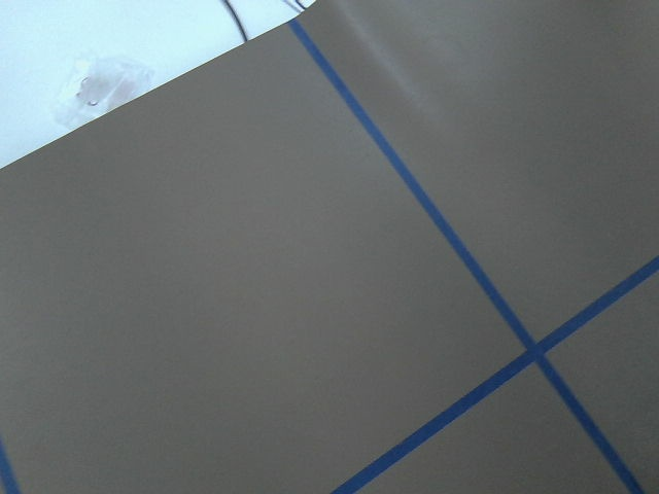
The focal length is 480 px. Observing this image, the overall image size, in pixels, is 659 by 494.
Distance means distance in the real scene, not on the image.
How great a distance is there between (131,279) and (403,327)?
23.9 centimetres

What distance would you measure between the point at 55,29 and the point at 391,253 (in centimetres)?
57.1

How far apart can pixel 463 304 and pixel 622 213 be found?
0.577 feet

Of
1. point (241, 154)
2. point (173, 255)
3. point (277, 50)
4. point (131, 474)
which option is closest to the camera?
point (131, 474)

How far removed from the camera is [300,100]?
0.472 metres

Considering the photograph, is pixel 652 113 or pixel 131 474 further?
pixel 652 113

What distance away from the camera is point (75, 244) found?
0.426m

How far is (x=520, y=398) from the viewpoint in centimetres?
39.2

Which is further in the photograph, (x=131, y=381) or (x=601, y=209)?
(x=601, y=209)

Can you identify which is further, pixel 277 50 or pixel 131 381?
pixel 277 50

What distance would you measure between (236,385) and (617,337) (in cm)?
32.5

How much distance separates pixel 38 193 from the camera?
440 mm

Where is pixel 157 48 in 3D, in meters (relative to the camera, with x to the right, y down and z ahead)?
(-0.230, -0.267, 0.637)

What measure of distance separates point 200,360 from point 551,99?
41.5cm

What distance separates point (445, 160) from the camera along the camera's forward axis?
0.455 m

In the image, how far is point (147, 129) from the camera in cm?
46.1

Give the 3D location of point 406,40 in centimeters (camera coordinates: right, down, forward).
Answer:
(7.9, -21.6, 49.4)

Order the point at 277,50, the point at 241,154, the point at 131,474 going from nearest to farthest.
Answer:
1. the point at 131,474
2. the point at 241,154
3. the point at 277,50

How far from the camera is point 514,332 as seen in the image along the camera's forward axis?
407 millimetres

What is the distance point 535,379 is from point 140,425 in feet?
1.065

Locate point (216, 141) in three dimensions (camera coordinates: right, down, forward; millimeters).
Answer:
(-108, -103, 458)

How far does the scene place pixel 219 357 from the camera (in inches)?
15.67

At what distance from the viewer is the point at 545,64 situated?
19.16 inches
